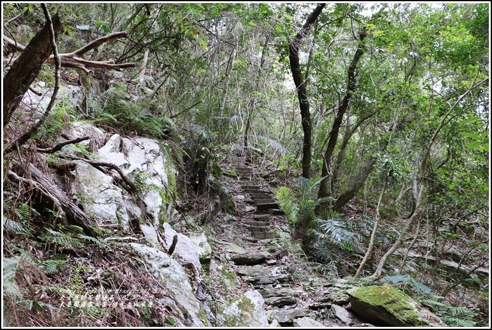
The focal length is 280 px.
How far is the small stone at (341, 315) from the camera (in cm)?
372.3
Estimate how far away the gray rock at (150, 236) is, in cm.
311.5
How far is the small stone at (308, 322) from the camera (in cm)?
341.1
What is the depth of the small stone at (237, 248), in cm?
548.4
